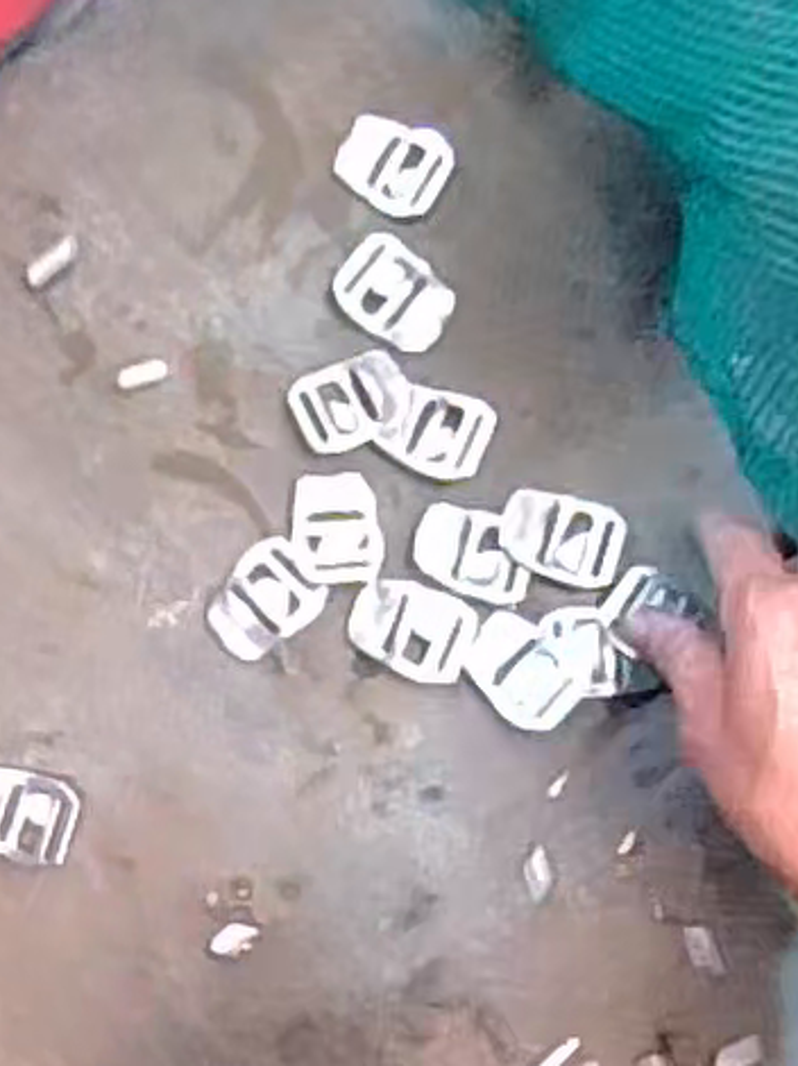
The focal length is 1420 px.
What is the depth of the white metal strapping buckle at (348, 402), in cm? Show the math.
Edge pixels: (296, 427), (405, 376)
True size: about 4.0 cm
Apparent size = sqrt((405 - 296)^2 + (427 - 376)^2) = 120 px
Depth = focal length * true size / apparent size = 1420 * 4.0 / 120 = 47.3 cm
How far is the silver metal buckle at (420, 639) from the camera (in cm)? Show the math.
Edge pixels: (352, 602), (471, 648)
True size: about 4.2 cm
Apparent size = sqrt((471 - 352)^2 + (648 - 602)^2) = 128 px
Depth = focal length * true size / apparent size = 1420 * 4.2 / 128 = 46.6 cm
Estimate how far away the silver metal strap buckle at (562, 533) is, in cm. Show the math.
Edge pixels: (499, 524), (622, 554)
True size: about 4.1 cm
Apparent size = sqrt((622 - 499)^2 + (554 - 524)^2) = 127 px
Depth = focal length * true size / apparent size = 1420 * 4.1 / 127 = 45.8 cm
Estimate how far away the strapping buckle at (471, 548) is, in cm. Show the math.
Edge pixels: (412, 542), (530, 575)
True size: about 4.0 cm
Apparent size = sqrt((530 - 412)^2 + (575 - 542)^2) = 123 px
Depth = focal length * true size / apparent size = 1420 * 4.0 / 123 = 46.2 cm
